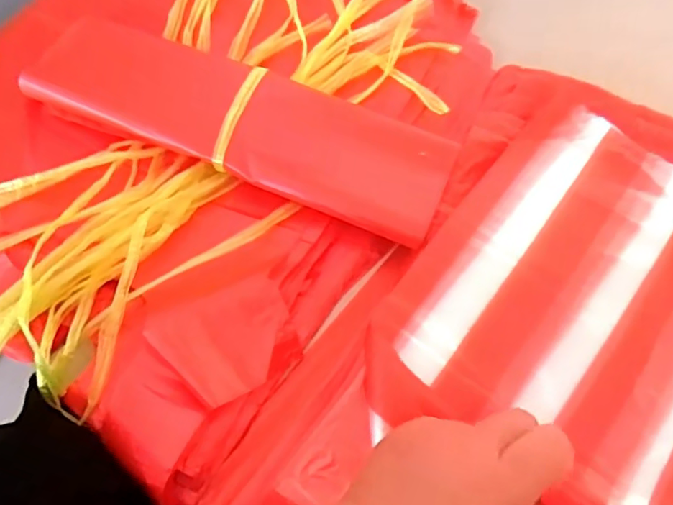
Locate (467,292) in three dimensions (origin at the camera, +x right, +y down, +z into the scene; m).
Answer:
(0.091, 0.028, 0.386)

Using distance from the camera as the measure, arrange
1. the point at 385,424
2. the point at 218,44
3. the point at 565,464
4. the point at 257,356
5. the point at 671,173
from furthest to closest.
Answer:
the point at 218,44 → the point at 671,173 → the point at 257,356 → the point at 385,424 → the point at 565,464

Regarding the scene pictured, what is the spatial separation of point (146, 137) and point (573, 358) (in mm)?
371

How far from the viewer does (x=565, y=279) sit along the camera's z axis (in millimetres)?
387

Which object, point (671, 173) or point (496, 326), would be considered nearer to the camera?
point (496, 326)

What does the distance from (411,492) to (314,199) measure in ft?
0.773

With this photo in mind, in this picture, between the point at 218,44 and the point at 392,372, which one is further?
the point at 218,44

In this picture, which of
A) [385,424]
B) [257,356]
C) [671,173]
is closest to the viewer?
[385,424]

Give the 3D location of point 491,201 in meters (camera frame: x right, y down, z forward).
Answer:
(0.116, -0.038, 0.414)

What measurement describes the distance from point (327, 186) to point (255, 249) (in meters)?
0.079

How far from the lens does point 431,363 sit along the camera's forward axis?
36.7 cm

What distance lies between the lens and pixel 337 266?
436 millimetres

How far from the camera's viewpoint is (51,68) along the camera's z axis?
1.486ft

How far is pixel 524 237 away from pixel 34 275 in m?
0.346

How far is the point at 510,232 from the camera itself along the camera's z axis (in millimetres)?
402

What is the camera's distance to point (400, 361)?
364 millimetres

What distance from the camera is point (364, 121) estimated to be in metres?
0.480

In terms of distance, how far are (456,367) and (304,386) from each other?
0.357 feet

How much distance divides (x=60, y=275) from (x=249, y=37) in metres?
0.281

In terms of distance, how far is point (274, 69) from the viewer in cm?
50.2

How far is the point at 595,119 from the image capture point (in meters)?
0.460

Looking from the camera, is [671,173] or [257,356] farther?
[671,173]

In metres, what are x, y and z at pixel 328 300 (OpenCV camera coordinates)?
(-0.006, 0.037, 0.427)
